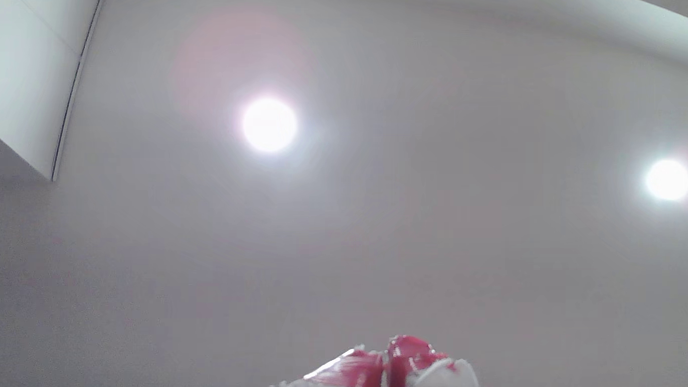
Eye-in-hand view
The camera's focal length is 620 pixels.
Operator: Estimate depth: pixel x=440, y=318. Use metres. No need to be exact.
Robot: Its depth is about 1.03 metres.
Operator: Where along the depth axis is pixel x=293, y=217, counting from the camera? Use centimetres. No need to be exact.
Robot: Depth: 104 centimetres.
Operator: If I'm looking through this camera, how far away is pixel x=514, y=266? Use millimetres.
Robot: 1071 millimetres, roughly.
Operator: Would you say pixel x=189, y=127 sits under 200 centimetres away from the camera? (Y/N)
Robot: Y.
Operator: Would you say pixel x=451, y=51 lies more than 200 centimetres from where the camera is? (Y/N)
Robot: N.
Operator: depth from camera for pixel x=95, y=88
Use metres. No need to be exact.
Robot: It's roughly 1.05 metres from the lens.
